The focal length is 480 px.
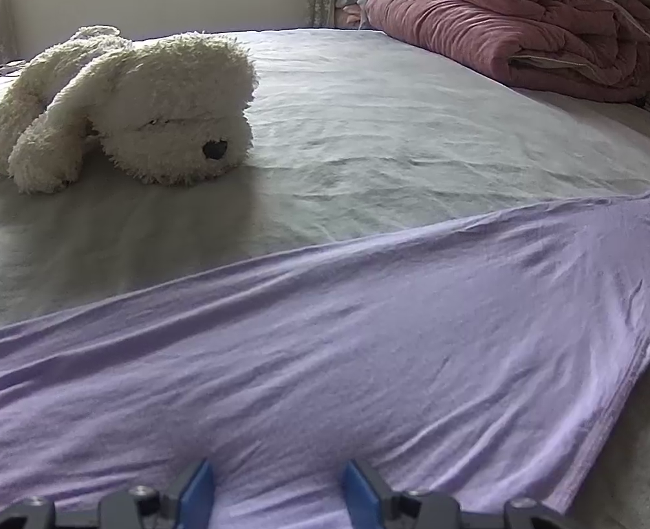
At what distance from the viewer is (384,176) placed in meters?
0.366

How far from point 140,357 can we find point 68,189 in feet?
0.703

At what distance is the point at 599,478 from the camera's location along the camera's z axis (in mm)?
153

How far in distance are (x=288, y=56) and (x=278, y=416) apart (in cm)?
82.0

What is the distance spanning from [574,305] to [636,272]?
87 millimetres

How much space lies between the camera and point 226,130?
1.146 ft

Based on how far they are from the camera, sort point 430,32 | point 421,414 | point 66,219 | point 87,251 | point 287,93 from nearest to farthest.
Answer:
point 421,414 → point 87,251 → point 66,219 → point 287,93 → point 430,32

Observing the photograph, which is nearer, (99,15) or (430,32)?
(430,32)

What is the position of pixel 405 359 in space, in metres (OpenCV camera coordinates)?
(0.033, 0.038, 0.196)

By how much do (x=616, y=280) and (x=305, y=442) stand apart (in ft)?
0.764

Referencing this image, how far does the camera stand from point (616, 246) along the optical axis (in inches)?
12.26

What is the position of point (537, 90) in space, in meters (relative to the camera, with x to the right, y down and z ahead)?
(0.411, -0.350, 0.835)

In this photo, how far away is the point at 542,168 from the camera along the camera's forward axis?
442mm

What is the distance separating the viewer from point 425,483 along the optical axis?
0.145 m

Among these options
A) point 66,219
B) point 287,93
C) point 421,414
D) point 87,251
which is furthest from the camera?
point 287,93

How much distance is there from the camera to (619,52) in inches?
34.09

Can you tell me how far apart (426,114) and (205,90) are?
0.302 meters

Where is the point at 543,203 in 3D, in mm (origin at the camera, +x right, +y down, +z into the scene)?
(171, -53, 352)

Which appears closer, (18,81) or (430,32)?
(18,81)

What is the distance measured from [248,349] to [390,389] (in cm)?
5.9

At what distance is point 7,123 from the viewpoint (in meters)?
0.363

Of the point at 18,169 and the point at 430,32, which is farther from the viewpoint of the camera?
the point at 430,32

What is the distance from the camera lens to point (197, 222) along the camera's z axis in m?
0.290
